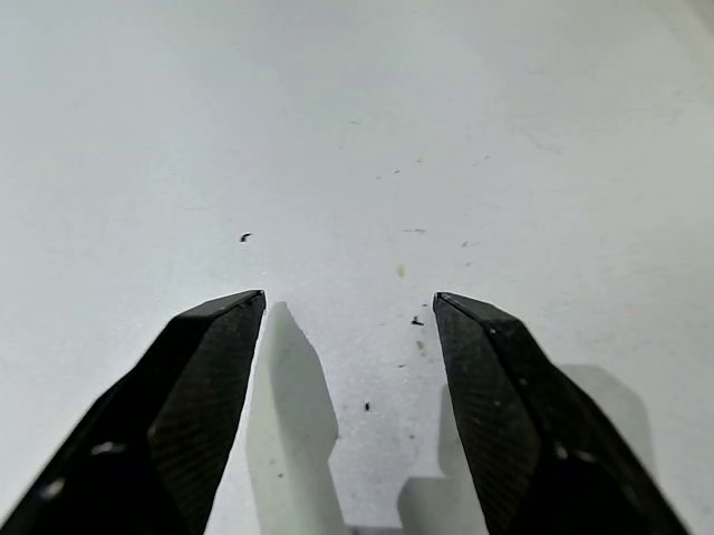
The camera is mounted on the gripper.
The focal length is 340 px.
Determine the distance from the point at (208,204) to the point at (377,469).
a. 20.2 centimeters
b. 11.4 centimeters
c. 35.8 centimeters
b
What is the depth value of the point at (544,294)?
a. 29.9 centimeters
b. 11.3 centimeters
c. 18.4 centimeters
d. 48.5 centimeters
b
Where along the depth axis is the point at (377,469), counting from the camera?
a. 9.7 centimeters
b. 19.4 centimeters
a
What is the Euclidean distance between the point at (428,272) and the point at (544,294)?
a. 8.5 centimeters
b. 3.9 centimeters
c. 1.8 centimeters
b
